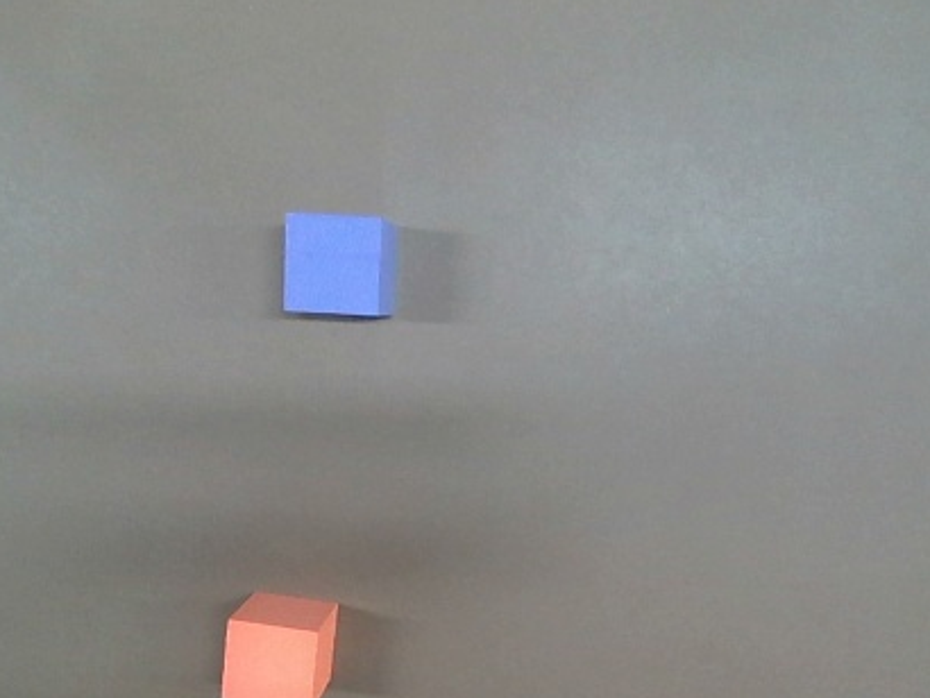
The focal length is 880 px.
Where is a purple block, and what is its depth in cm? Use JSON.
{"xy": [332, 261], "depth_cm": 53.5}
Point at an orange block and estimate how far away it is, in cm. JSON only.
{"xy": [277, 653], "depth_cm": 58.2}
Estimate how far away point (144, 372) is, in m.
0.615
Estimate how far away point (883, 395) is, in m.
0.589
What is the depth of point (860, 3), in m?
0.547
